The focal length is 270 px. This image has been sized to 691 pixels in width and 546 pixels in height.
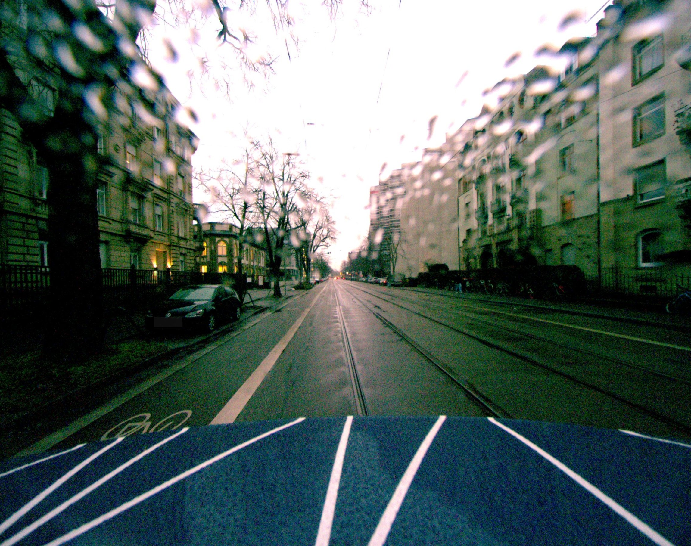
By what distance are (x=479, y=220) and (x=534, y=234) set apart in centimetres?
956

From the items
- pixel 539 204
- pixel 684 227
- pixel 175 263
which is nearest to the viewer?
pixel 684 227

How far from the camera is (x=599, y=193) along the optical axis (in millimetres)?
17483

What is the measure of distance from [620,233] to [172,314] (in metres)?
23.3

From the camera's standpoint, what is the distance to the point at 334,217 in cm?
4883

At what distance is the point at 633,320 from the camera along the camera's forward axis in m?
8.70

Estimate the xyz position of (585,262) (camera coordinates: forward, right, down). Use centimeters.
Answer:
(1861, 1652, -72)

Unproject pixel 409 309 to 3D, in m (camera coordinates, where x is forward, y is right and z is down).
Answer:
(13.27, 3.10, 1.78)

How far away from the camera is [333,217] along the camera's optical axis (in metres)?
49.1

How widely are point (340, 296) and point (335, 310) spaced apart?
925 cm

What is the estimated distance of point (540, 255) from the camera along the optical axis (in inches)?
878

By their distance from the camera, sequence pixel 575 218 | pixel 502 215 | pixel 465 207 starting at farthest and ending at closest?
pixel 465 207 → pixel 502 215 → pixel 575 218

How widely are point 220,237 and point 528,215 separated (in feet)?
123

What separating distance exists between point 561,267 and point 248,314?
18861 mm

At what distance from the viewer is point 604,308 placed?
11.3 m

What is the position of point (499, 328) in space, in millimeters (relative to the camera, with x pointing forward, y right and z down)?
(8177, 4665, 1701)

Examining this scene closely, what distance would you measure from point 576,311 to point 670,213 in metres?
9.15

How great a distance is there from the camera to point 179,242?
26.2m

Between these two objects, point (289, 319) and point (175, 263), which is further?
point (175, 263)

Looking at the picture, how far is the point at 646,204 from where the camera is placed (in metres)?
14.9

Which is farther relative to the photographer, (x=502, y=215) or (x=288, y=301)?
(x=502, y=215)

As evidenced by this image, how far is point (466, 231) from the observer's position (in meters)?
35.6

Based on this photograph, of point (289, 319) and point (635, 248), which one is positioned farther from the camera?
point (635, 248)
